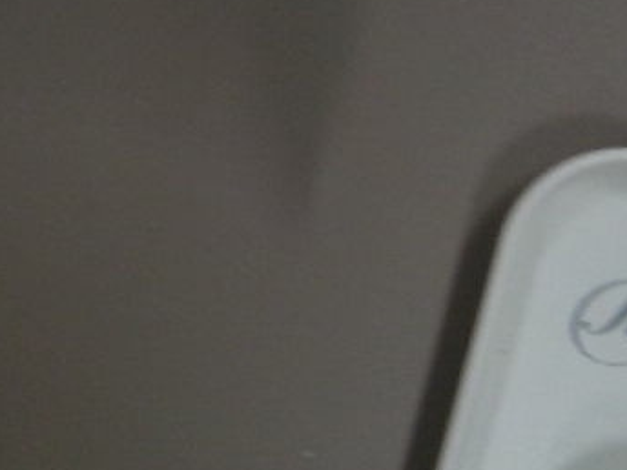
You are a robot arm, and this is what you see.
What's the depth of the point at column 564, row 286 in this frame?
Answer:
258 millimetres.
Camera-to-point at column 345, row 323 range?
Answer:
259 millimetres.
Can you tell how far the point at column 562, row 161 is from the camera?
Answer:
253 millimetres.
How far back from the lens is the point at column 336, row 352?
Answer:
261 millimetres.
